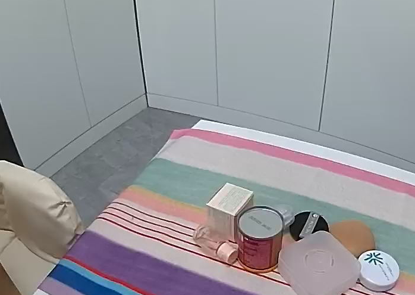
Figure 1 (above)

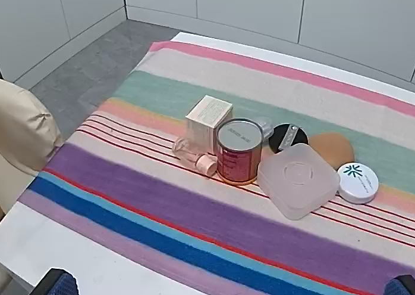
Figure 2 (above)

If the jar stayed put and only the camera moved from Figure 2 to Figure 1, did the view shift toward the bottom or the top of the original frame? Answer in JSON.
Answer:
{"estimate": "the top"}
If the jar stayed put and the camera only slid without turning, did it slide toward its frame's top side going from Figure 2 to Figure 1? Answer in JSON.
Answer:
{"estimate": "yes"}
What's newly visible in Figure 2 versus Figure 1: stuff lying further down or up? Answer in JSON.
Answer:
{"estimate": "down"}
